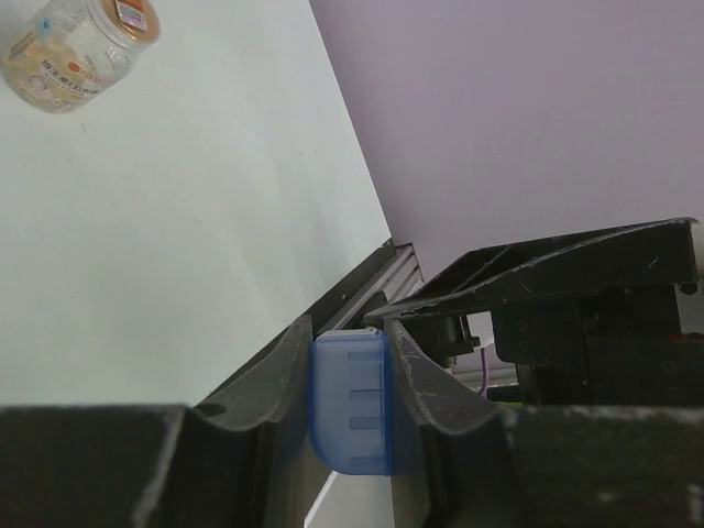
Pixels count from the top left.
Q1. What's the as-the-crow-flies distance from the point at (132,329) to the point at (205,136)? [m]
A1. 0.204 m

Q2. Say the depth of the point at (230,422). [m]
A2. 0.068 m

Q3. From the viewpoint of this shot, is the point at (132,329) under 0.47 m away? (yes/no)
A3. yes

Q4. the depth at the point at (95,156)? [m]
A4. 0.307 m

